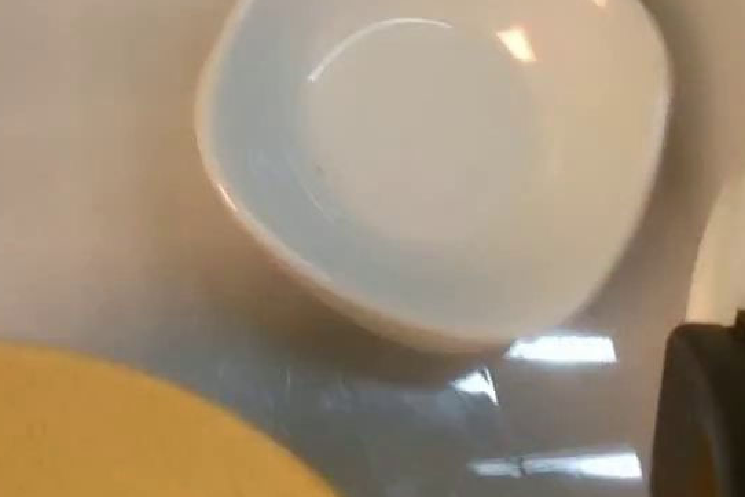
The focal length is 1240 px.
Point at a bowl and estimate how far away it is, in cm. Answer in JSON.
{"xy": [437, 91], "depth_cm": 37.2}
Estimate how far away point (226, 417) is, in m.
0.25
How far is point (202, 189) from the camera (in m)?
0.38
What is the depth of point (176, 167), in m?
0.38
